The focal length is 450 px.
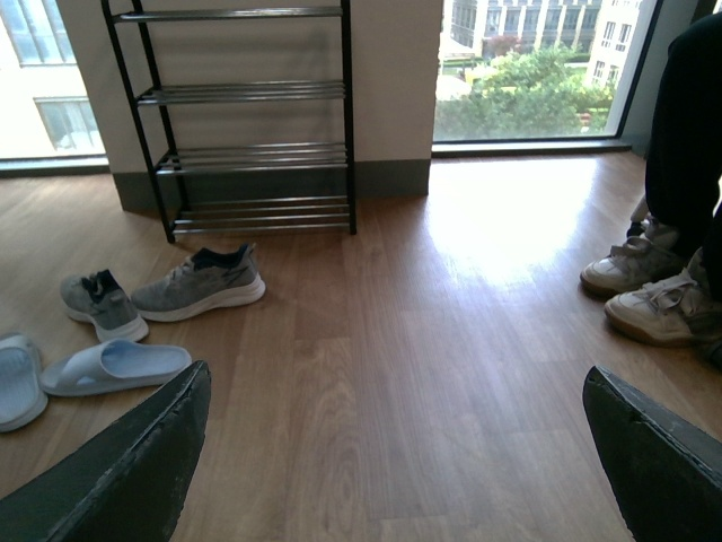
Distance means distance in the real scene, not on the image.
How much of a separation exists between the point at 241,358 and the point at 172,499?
768mm

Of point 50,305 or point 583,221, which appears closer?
point 50,305

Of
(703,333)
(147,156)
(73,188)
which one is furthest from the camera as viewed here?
(73,188)

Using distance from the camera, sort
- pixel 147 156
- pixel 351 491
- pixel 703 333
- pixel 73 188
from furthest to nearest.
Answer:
1. pixel 73 188
2. pixel 147 156
3. pixel 703 333
4. pixel 351 491

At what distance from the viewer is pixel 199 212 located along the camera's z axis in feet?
4.292

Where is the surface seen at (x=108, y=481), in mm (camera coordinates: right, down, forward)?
(-37, 30, 65)

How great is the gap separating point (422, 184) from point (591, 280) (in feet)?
1.868

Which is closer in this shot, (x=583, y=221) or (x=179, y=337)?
(x=179, y=337)

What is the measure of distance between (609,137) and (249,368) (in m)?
1.698

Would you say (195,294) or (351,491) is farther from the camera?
(195,294)

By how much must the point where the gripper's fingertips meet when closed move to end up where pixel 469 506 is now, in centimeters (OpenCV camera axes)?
(13.6, 28.3, 49.3)

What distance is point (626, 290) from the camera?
97.7 cm

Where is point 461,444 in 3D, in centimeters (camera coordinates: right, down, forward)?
(15.1, 25.1, 67.1)

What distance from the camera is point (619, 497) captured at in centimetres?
8.6

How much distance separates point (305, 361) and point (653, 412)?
0.762 metres

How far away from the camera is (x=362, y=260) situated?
111.1cm

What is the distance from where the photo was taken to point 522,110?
172.0 centimetres

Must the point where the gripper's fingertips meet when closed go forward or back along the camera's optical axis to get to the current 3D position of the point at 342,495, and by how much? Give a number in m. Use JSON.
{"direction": "forward", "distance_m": 0.508}

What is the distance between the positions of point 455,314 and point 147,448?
0.885 metres

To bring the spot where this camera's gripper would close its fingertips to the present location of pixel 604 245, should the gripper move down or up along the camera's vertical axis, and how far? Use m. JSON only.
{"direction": "up", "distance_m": 0.104}

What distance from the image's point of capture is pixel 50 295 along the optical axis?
38.74 inches

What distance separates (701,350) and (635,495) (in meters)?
0.976

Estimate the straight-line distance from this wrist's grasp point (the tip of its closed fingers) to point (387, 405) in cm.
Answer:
65.9

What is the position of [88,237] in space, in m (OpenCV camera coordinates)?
(-0.739, -0.105, 1.208)

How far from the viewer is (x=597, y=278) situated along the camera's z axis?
99.6 cm

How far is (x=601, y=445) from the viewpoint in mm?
91

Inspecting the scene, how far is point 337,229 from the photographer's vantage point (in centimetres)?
125.1
